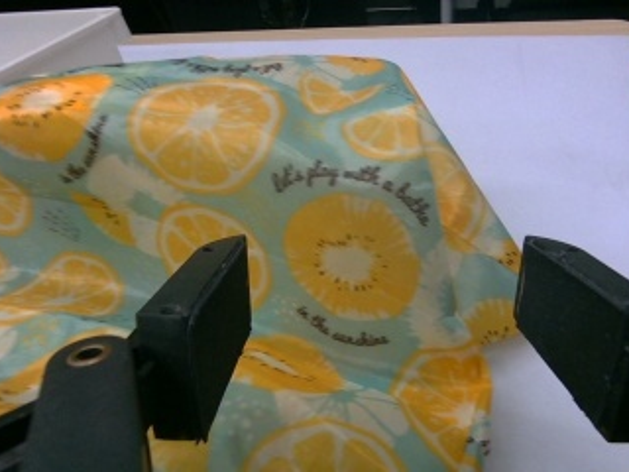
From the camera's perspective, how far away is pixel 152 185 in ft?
0.510

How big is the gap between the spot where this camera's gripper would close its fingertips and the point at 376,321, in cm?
4.1

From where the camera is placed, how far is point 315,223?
5.48 inches

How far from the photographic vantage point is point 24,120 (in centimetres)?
16.1

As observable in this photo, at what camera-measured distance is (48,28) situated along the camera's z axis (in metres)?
0.431

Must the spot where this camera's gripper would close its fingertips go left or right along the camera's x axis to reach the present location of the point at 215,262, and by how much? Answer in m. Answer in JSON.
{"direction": "left", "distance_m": 0.037}

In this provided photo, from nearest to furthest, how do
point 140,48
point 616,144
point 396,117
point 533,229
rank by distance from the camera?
point 396,117 < point 533,229 < point 616,144 < point 140,48

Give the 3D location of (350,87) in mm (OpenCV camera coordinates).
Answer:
(13, -53, 151)

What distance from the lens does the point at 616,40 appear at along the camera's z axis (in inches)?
13.26

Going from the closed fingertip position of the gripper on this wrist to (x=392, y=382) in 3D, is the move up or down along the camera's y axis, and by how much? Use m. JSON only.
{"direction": "down", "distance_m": 0.044}

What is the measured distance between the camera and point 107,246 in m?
0.182

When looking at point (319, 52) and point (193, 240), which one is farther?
point (319, 52)

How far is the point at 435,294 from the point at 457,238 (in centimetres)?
2.3

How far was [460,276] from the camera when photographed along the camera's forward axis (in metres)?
0.151

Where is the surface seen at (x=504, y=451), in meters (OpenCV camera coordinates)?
(0.067, 0.076, 0.146)

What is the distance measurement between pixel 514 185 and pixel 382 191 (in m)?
0.148

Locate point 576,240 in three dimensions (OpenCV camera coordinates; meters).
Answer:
(0.131, 0.002, 0.203)

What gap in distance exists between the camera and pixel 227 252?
0.304 ft

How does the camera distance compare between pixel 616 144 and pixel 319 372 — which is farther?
pixel 616 144

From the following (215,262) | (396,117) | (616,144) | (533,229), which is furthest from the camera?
(616,144)

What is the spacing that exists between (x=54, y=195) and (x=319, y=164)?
11.3 centimetres

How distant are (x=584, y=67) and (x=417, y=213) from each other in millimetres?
287

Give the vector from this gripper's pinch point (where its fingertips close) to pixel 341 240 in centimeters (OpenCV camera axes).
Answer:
(-0.8, -0.5, 2.7)

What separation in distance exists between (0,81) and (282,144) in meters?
0.283

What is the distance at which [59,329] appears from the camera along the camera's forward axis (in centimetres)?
16.3

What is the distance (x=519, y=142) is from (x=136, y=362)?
0.267 m

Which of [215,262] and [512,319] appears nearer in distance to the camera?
[215,262]
